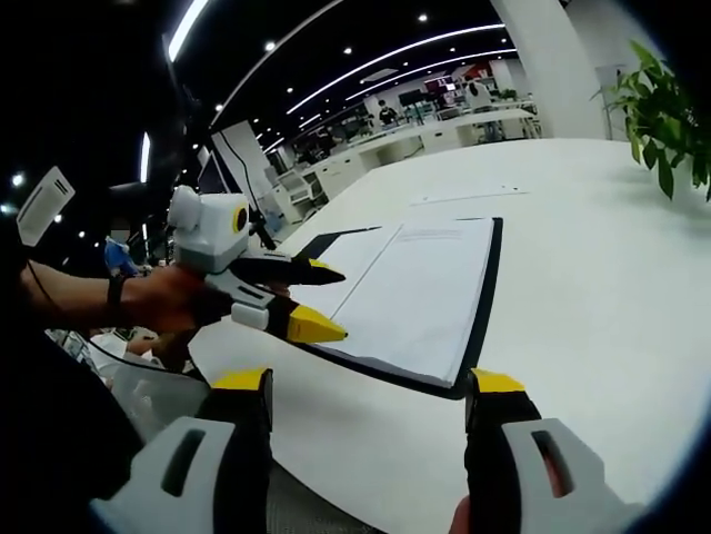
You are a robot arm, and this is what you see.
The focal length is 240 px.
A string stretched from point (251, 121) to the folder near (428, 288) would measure 574.0 centimeters.
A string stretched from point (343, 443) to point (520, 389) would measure 18.7 centimeters.
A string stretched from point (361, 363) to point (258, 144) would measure 518.1 centimeters.
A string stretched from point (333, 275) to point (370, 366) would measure 11.4 centimeters.
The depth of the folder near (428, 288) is 29.2 centimeters.
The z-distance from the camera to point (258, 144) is 401.6 centimeters.
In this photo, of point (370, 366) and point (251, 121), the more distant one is point (251, 121).
